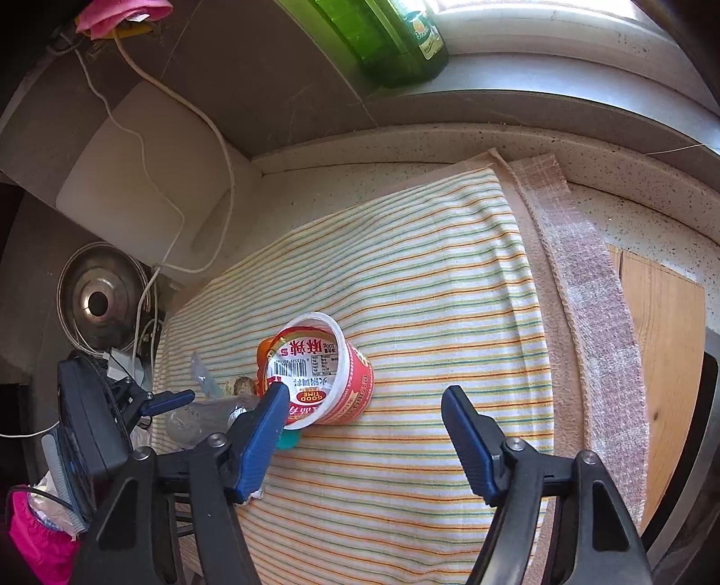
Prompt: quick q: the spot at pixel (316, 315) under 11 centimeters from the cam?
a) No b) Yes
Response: a) No

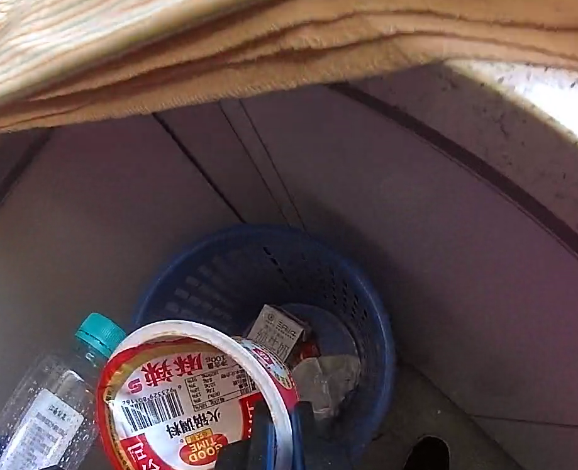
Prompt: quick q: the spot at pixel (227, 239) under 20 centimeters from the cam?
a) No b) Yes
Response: a) No

